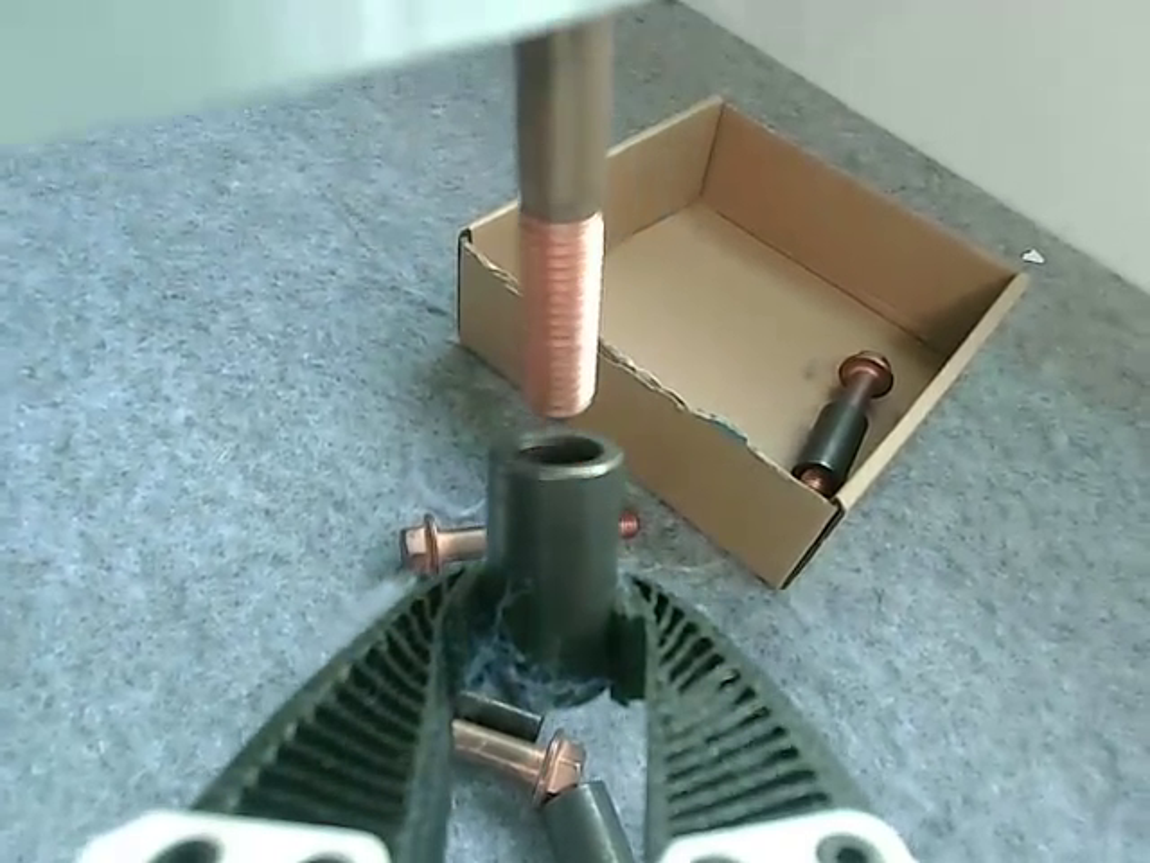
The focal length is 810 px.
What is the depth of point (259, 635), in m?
0.224
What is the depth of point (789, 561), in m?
0.246
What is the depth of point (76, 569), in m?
0.227
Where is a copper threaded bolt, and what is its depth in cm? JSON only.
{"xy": [428, 547], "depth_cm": 23.2}
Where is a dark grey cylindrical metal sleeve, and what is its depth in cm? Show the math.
Pixel: (557, 484)
Edges: (490, 549), (617, 558)
Span in the image = √((617 - 490)² + (558 - 549)²) = 127 px
Actual span ≈ 1.6 cm
Depth = focal length × actual span / span in the image = 810 × 1.6 / 127 = 10.2 cm
